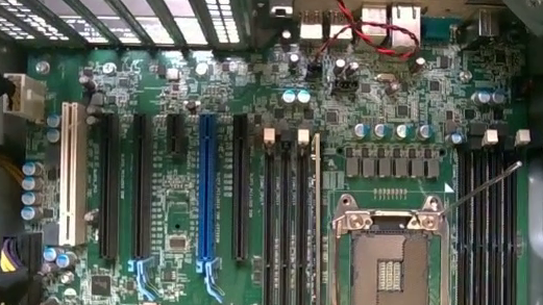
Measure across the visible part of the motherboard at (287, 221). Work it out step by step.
True size ~ 32.0 cm
Edges: (28, 228), (526, 216)
Size in the image = sqrt((526 - 28)**2 + (228 - 216)**2) = 498 px
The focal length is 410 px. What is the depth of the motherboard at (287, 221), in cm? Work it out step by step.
Depth = focal length * true size / size in the image = 410 * 32.0 / 498 = 26.3 cm
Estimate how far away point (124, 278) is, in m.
0.258
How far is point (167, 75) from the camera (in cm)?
26.0
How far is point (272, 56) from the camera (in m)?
0.264
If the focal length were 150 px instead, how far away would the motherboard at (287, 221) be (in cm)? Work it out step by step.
Depth = focal length * true size / size in the image = 150 * 32.0 / 498 = 9.6 cm
